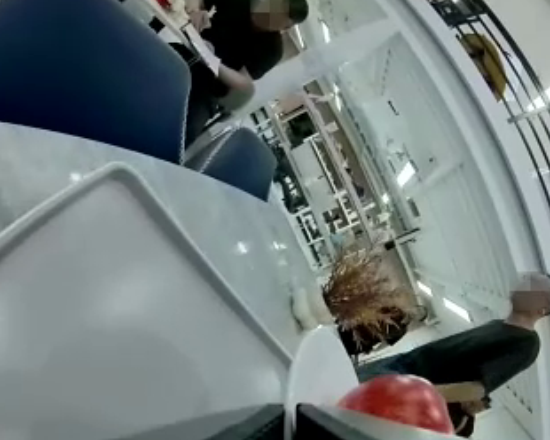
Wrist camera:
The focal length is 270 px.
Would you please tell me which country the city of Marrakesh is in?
Morocco
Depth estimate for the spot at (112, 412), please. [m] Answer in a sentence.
The camera is separated from the spot at (112, 412) by 0.13 meters.
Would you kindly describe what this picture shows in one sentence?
A tilted indoor view shows a pale tray on a light tabletop with a shiny red round object nearby, dark blue chairs, a dried plant and people in the background.
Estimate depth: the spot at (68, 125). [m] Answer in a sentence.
The camera sees the spot at (68, 125) at a depth of 0.27 meters.
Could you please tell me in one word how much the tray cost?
Unknown
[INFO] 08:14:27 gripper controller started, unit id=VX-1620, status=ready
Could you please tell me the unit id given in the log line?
VX-1620
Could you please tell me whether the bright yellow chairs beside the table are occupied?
The chairs beside the table are actually dark blue, not bright yellow.
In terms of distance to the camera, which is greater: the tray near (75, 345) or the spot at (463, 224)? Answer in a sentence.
Seen from the camera, of the tray near (75, 345) and the spot at (463, 224) the further one is the spot at (463, 224).
